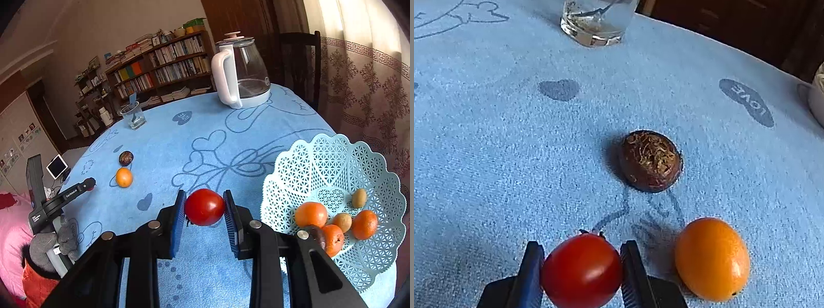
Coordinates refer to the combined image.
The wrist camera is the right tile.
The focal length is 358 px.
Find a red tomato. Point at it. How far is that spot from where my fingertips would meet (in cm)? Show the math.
Where the fingertips would meet: pixel (581, 253), depth ≈ 13.1 cm
Red tomato: pixel (583, 280), depth ≈ 10.6 cm
Ahead = object depth - fingertip depth = 10.6 - 13.1 = -2.5 cm
Right of the fingertips ≈ 0.1 cm
Down from the fingertips ≈ 0.2 cm
Distance = √(ahead² + right² + down²) = √((-2.5)² + 0.1² + 0.2²) = 2.5 cm
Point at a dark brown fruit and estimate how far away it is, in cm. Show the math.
Pixel: (651, 161)
Edge pixels: (618, 161), (683, 161)
Size in pixels = 683 - 618 = 65 px
Physical size ≈ 4.1 cm
Distance from the camera = focal length · physical size / size in pixels = 358 · 4.1 / 65 = 22.6 cm
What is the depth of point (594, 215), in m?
0.190
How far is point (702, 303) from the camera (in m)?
0.166
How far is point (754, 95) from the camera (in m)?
0.365
